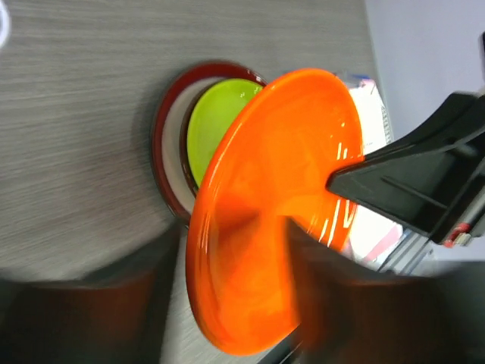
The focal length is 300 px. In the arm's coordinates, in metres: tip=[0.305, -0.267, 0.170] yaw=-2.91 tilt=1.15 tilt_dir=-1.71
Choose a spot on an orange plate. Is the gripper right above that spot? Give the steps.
Orange plate: at (265, 205)
Spot straight below the gripper: (236, 220)
Gap right in the picture: about 0.022 m
Gap up in the picture: about 0.008 m
Picture right, in the arm's axes = (cos(yaw), sin(yaw)) = (cos(-2.91), sin(-2.91)) = (-0.973, -0.230)
Picture up, in the arm's axes = (-sin(yaw), cos(yaw)) = (0.230, -0.973)
Move = gap right * picture right + gap up * picture up = 0.022 * (-0.973, -0.230) + 0.008 * (0.230, -0.973) = (-0.020, -0.013) m
Goal = tip + move = (0.305, -0.267) + (-0.020, -0.013) = (0.285, -0.280) m
Length of the move = sqrt((-0.020)^2 + (-0.013)^2) = 0.024 m
Lined up (within 0.02 m)? 0.024 >= 0.02, so no
